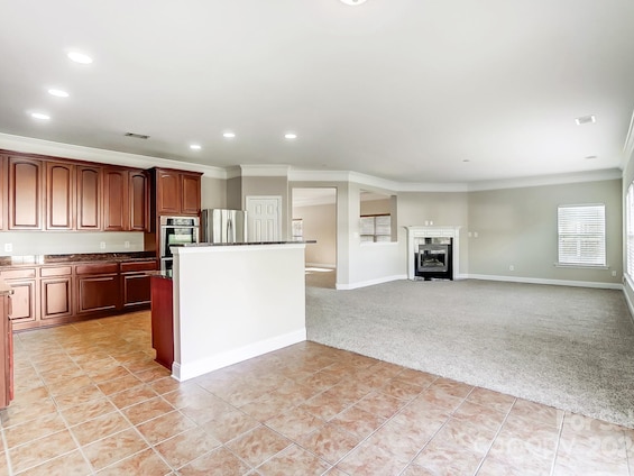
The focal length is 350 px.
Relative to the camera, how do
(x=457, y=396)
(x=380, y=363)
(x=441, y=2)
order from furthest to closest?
(x=380, y=363)
(x=457, y=396)
(x=441, y=2)

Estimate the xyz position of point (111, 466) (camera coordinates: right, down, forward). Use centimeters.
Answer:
(-110, 122, 186)

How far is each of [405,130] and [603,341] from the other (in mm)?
3357

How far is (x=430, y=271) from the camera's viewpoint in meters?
9.46

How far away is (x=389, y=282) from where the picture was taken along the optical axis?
881cm

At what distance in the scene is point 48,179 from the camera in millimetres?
4810

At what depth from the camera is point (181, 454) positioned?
1970 mm

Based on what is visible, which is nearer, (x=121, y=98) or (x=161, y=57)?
(x=161, y=57)

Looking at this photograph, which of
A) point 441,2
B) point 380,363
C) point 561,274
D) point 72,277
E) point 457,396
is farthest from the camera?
point 561,274

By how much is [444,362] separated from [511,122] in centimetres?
299

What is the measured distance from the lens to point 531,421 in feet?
7.56

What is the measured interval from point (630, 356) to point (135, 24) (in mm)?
5136

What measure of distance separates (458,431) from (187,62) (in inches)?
129

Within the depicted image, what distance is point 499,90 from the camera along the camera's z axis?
131 inches

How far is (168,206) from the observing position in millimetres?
5851

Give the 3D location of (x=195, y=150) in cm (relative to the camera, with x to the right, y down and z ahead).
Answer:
(-196, -141, 564)

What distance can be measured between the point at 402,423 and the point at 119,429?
5.97ft

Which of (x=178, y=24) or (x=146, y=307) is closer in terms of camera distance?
(x=178, y=24)

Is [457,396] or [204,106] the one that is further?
[204,106]

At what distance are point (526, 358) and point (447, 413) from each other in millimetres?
1545

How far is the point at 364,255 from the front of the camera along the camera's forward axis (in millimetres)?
8279

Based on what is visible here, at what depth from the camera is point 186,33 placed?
2375 mm

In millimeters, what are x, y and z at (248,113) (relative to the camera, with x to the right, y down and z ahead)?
(-773, -1400, 3943)
